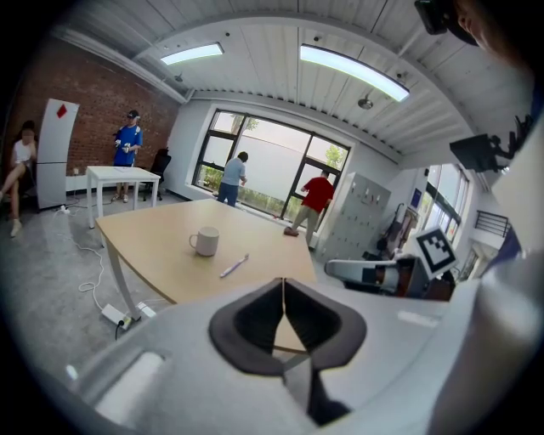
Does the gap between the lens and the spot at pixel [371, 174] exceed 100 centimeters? Yes
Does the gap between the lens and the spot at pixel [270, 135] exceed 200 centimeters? Yes
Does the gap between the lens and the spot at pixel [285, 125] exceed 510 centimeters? No
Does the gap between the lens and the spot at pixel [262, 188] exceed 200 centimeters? Yes
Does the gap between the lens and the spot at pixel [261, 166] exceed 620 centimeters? No
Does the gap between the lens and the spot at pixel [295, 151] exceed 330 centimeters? No
